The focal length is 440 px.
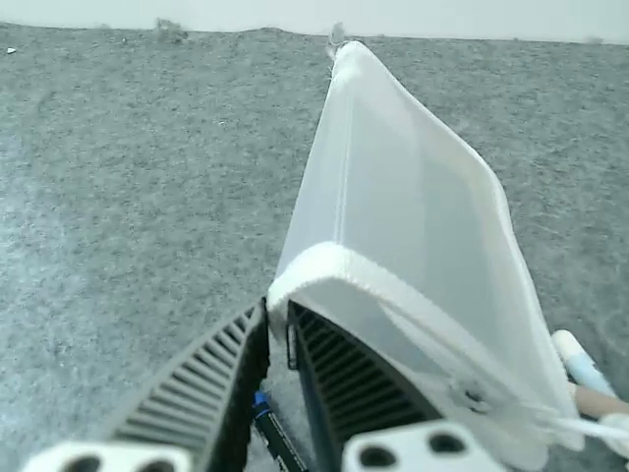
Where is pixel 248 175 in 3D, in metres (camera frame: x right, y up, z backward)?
(-0.048, 0.046, -0.324)

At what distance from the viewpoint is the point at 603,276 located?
0.28 metres

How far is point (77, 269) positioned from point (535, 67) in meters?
0.40

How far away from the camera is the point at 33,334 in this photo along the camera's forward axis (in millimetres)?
252

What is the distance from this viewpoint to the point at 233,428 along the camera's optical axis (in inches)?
3.42

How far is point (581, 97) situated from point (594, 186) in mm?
98

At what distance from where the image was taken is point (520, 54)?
0.41 metres

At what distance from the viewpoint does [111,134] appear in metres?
0.36

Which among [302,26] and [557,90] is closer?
[557,90]

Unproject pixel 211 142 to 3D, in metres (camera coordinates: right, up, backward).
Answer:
(-0.081, 0.076, -0.350)

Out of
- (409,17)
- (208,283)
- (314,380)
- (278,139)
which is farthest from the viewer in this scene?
(409,17)

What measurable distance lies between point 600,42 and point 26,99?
53.4 centimetres

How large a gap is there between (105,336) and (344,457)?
21.9cm

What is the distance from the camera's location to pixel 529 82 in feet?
1.26

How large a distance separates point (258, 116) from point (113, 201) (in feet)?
0.44

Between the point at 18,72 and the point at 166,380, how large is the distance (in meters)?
0.46

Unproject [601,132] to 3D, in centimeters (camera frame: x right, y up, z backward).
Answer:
(22.1, 8.2, -34.2)

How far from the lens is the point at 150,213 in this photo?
0.994 ft

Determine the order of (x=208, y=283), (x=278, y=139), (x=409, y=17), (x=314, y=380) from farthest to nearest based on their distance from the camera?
(x=409, y=17), (x=278, y=139), (x=208, y=283), (x=314, y=380)

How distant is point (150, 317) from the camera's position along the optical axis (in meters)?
0.26

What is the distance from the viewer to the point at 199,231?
0.29 m

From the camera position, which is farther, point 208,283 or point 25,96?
point 25,96
